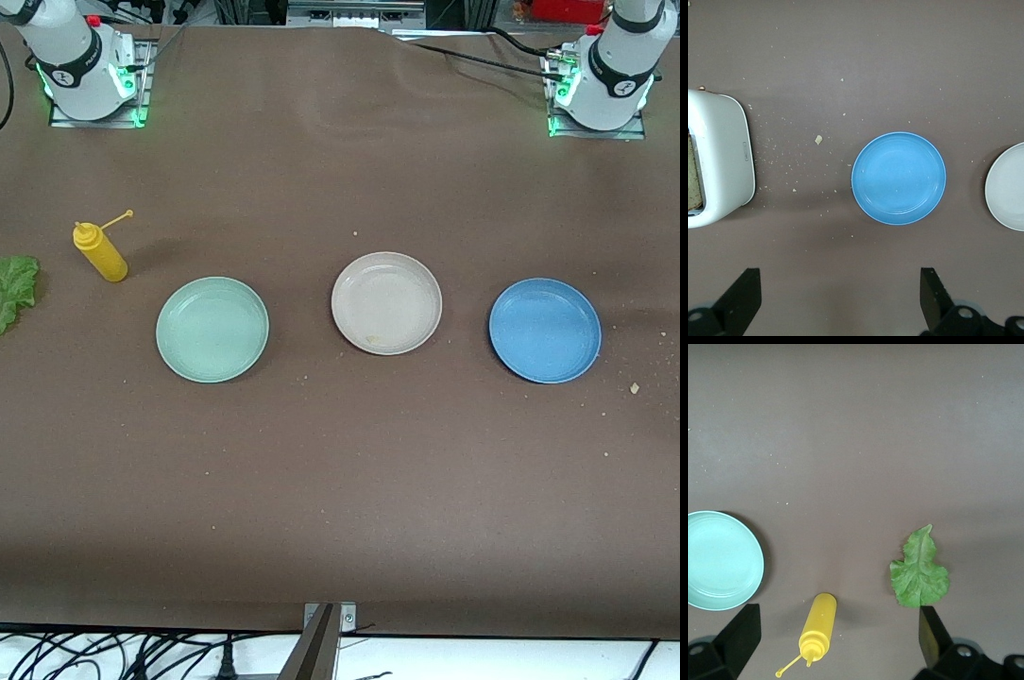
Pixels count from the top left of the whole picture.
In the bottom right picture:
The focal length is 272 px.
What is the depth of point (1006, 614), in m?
0.560
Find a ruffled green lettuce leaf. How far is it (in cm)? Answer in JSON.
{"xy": [919, 571], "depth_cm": 53.1}
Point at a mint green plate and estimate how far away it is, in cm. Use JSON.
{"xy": [711, 559], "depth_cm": 53.1}
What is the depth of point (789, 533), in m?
0.529
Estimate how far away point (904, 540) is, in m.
0.534
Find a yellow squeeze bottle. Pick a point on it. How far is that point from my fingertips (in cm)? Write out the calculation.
Where the fingertips would meet: pixel (842, 612), depth ≈ 16.4 cm
Yellow squeeze bottle: pixel (817, 626), depth ≈ 43.2 cm
Forward = object depth - fingertip depth = 43.2 - 16.4 = 26.8 cm
Right of the fingertips ≈ -5.8 cm
Down from the fingertips ≈ 12.1 cm
Total distance = √(forward² + right² + down²) = √(26.8² + (-5.8)² + 12.1²) = 30.0 cm
